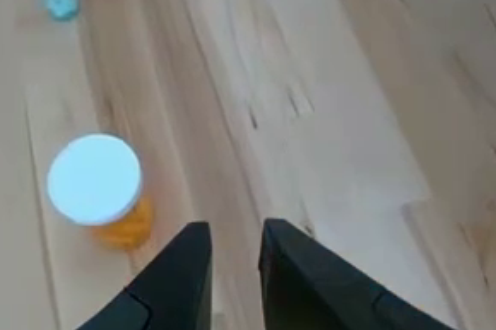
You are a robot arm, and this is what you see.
[request] For a person standing where the camera is and facing the same way, which hand, right or left, is nearer to the small medicine bottle at pixel (96, 175)?
[reply] left
[request] Would you need to subtract from the small medicine bottle at pixel (96, 175)'s x-coordinate to reach the centre's x?
[reply] no
